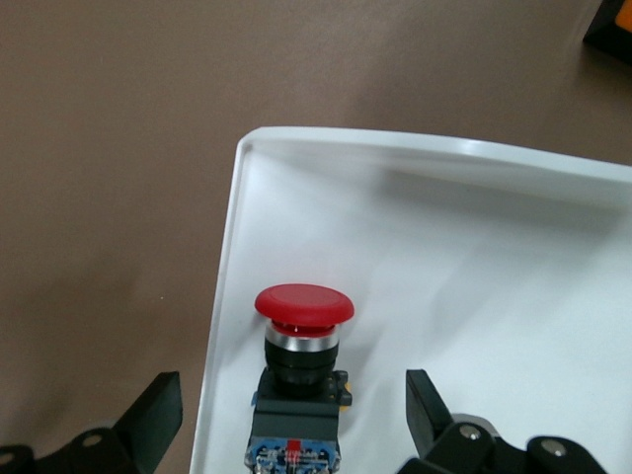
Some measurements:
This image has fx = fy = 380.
Need depth of the button from the camera. It may not be in the frame, in which case answer "n/a". 17.1 cm
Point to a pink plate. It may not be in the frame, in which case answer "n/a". n/a
